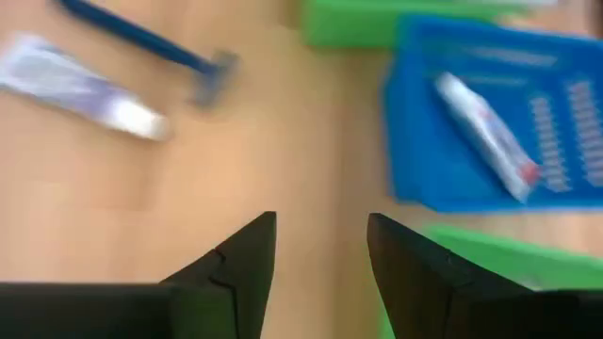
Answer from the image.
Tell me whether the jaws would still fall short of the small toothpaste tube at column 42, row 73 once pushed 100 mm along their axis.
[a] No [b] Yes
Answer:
a
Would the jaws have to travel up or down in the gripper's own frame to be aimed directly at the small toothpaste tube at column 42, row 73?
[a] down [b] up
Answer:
b
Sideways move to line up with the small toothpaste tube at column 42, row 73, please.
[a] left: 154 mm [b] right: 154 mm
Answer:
a
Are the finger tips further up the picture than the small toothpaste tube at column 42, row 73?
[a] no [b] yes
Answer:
a
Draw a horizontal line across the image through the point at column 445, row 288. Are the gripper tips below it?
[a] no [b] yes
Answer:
a
